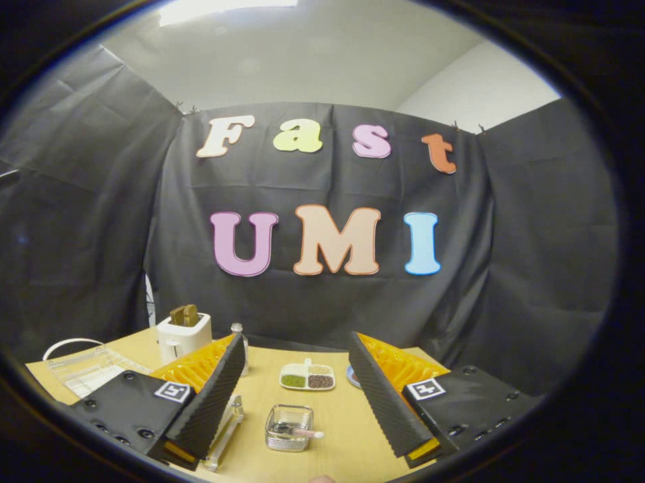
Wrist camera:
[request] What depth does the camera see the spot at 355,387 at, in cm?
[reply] 46.2 centimetres
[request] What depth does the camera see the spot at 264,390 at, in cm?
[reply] 42.2 centimetres
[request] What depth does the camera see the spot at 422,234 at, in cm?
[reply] 84.9 centimetres
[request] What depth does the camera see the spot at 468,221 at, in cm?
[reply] 82.4 centimetres
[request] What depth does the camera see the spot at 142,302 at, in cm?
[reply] 73.2 centimetres
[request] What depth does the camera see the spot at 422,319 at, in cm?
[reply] 77.5 centimetres
